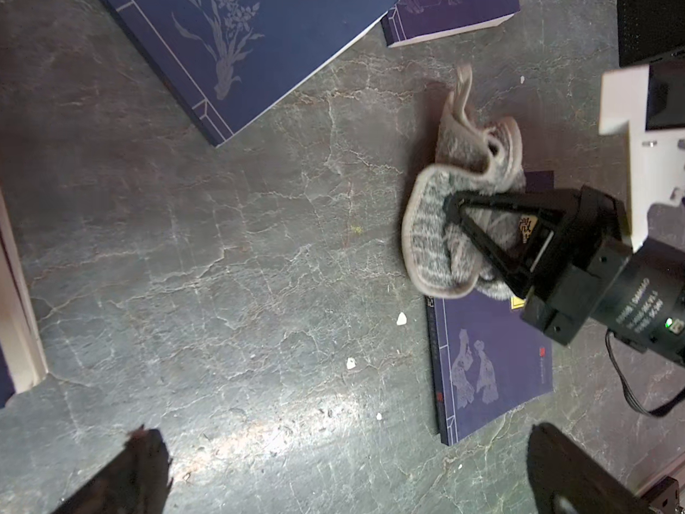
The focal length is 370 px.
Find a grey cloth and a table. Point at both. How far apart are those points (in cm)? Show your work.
Grey cloth: pixel (437, 246), depth ≈ 26.5 cm
Table: pixel (198, 252), depth ≈ 19.5 cm
Gap across the image ≈ 14.4 cm
Depth gap = 26.5 - 19.5 = 7.0 cm
Straight-line distance = sqrt(gap across the image^2 + depth gap^2) = sqrt(14.4^2 + 7.0^2) = 16.0 cm
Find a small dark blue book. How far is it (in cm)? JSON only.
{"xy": [493, 365], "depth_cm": 30.1}
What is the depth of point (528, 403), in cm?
33.9
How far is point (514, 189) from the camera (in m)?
0.239
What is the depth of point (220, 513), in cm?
19.8
